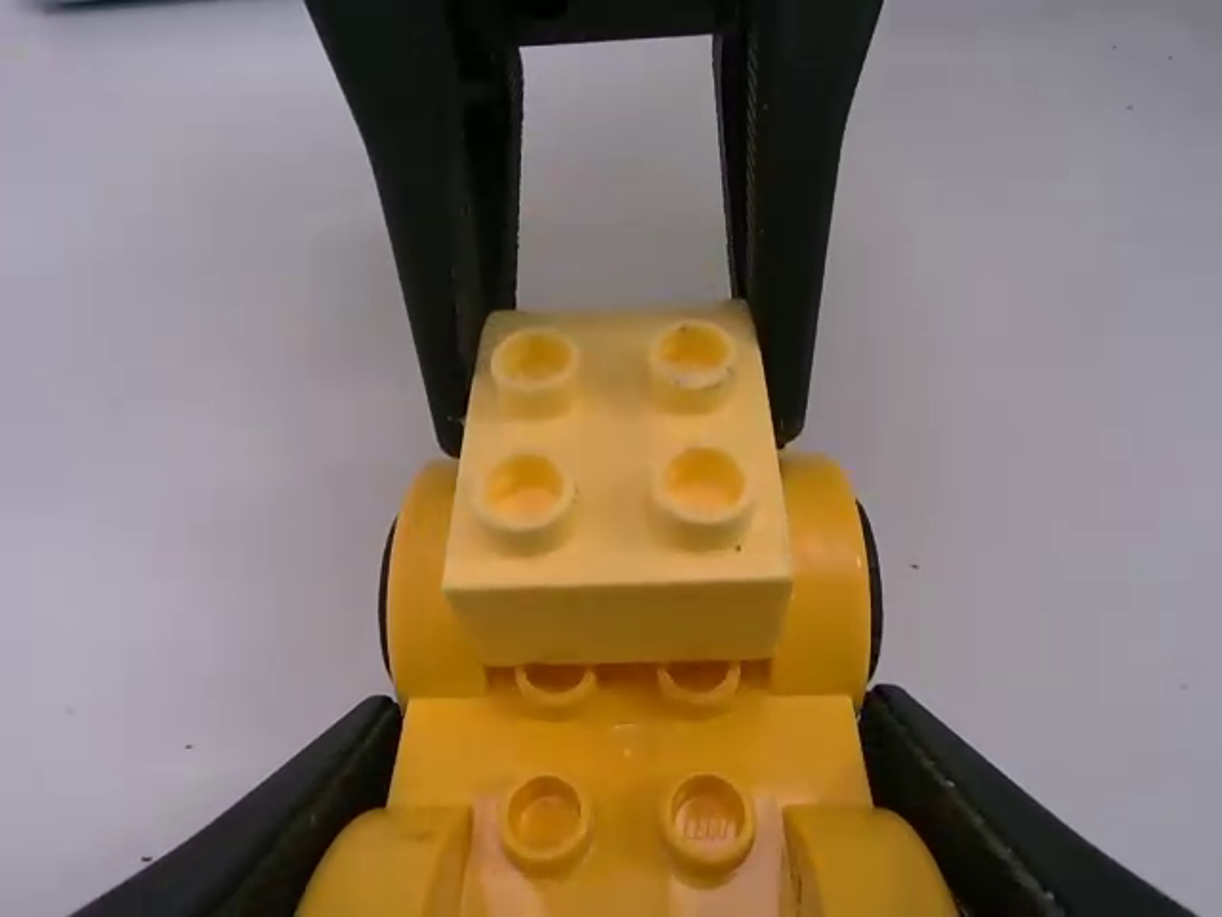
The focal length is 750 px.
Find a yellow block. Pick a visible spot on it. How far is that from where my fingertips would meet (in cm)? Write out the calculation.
Where the fingertips would meet: pixel (631, 736), depth ≈ 9.5 cm
Yellow block: pixel (621, 533), depth ≈ 7.1 cm
Ahead = object depth - fingertip depth = 7.1 - 9.5 = -2.4 cm
Right of the fingertips ≈ -0.1 cm
Down from the fingertips ≈ -2.8 cm
Total distance = √(ahead² + right² + down²) = √((-2.4)² + (-0.1)² + (-2.8)²) = 3.7 cm
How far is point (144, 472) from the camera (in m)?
0.142
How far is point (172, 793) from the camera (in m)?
0.103
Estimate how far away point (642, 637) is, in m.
0.076
